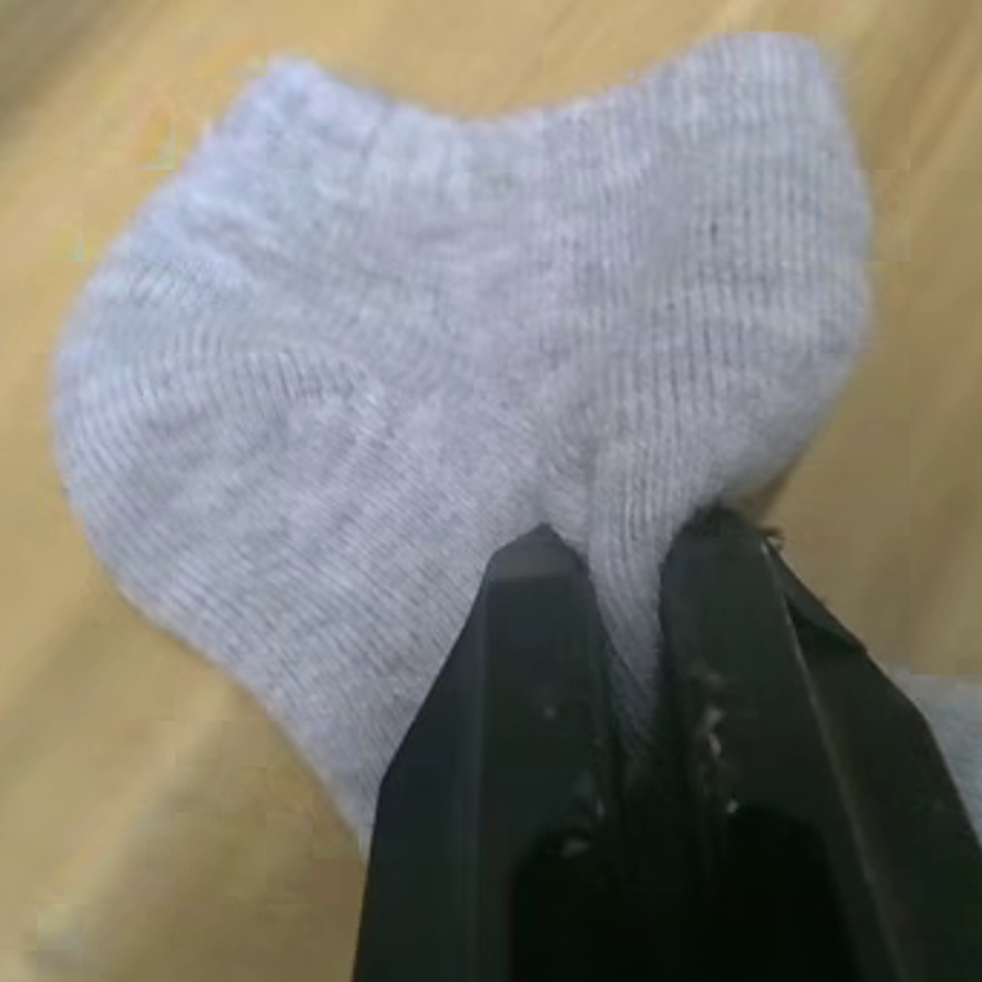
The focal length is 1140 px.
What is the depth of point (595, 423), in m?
0.10
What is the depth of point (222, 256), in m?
0.13
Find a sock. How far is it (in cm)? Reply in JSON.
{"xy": [400, 334], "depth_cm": 12.0}
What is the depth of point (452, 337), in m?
0.12
